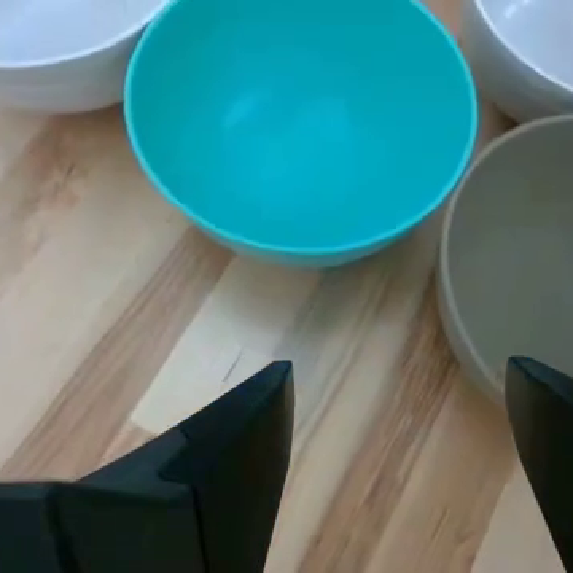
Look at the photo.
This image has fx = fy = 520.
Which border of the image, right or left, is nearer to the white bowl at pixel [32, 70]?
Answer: left
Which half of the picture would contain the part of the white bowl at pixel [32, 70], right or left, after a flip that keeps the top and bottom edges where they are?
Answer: right
